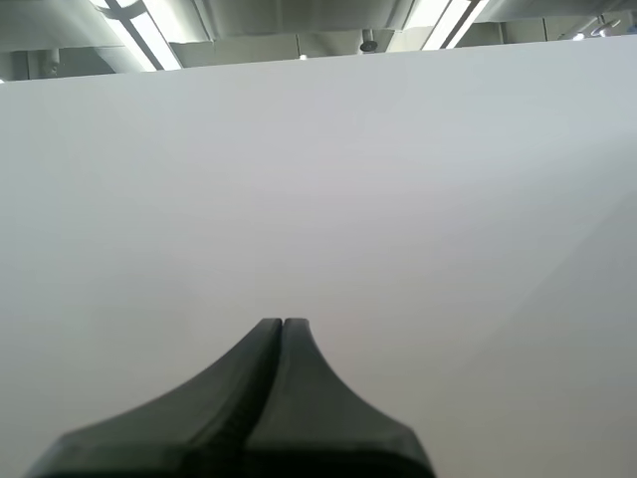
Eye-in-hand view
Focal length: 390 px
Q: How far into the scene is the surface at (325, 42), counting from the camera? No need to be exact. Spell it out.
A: Two hundred twenty-nine centimetres.
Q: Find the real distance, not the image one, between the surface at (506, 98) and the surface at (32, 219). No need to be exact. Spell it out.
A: Seventy-five centimetres.
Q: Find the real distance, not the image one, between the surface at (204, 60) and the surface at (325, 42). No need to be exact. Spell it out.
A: Seventy-six centimetres.
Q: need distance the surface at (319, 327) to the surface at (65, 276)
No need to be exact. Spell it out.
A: Thirty-nine centimetres.
